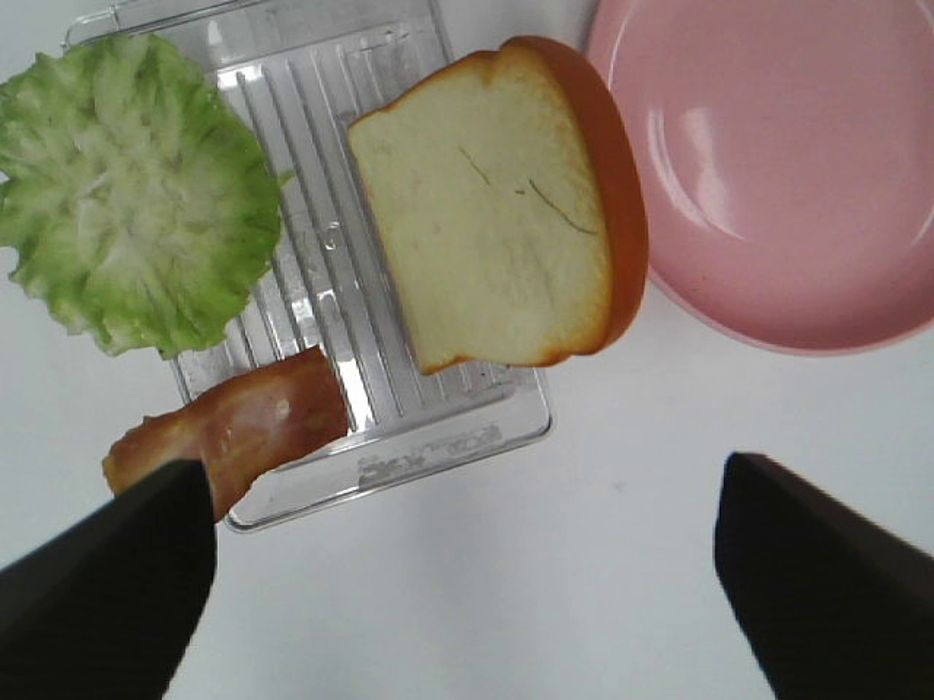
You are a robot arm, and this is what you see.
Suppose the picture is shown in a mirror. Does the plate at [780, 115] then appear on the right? no
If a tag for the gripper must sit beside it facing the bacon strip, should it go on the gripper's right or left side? left
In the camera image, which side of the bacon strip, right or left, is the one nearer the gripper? right
